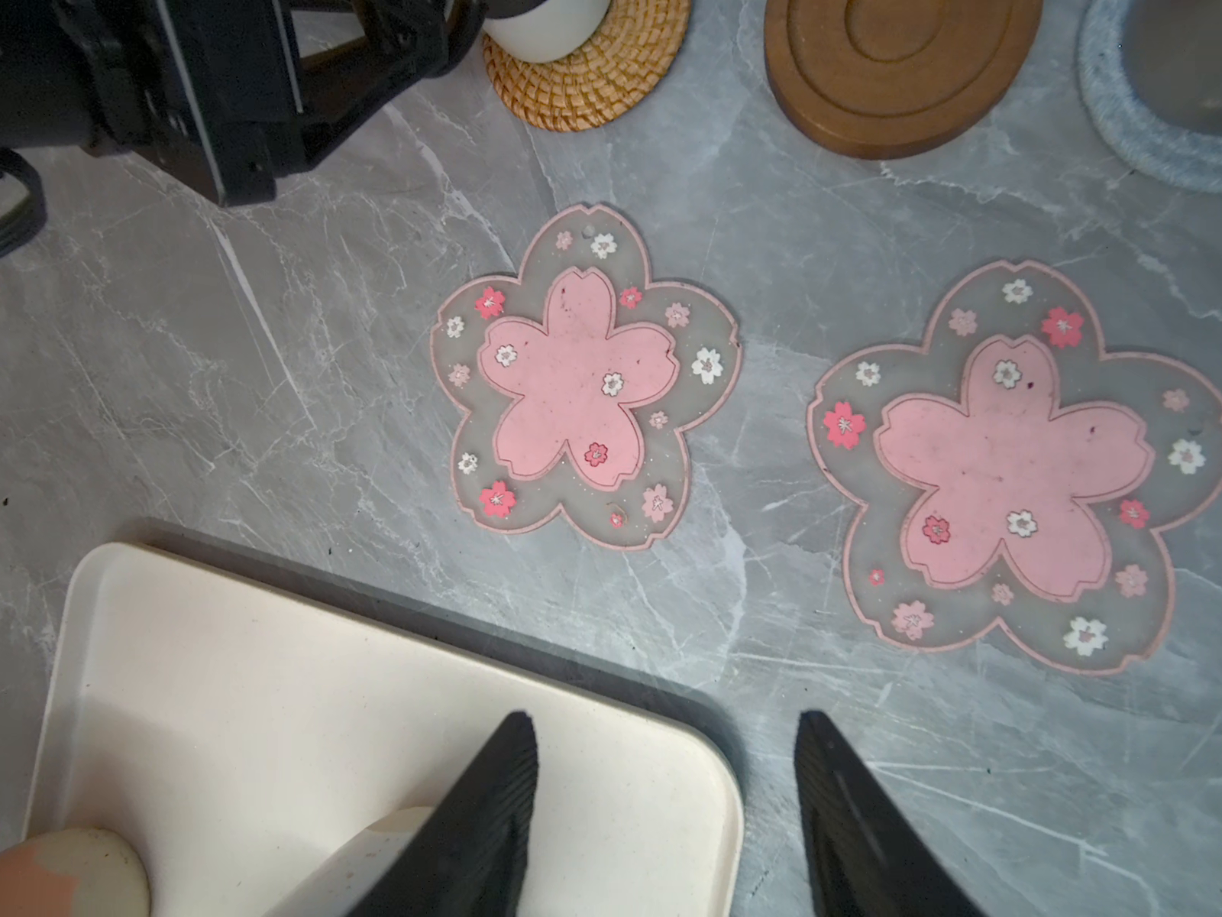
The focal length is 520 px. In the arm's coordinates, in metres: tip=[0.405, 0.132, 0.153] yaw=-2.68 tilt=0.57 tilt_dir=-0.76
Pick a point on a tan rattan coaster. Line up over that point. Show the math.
Tan rattan coaster: at (592, 88)
Going straight down, the gripper lands at: (724, 584)
Gap right in the picture ~ -0.060 m
Gap up in the picture ~ 0.219 m
Picture right, in the arm's axes = (cos(yaw), sin(yaw)) = (cos(-2.68), sin(-2.68)) = (-0.895, -0.445)
Picture up, in the arm's axes = (-sin(yaw), cos(yaw)) = (0.445, -0.895)
Move = gap right * picture right + gap up * picture up = -0.060 * (-0.895, -0.445) + 0.219 * (0.445, -0.895) = (0.151, -0.169) m
Target = tip + move = (0.405, 0.132) + (0.151, -0.169) = (0.556, -0.037) m
Distance to move = sqrt(0.151**2 + (-0.169)**2) = 0.227 m
Already lined up (within 0.02 m)? 0.227 >= 0.02, so no
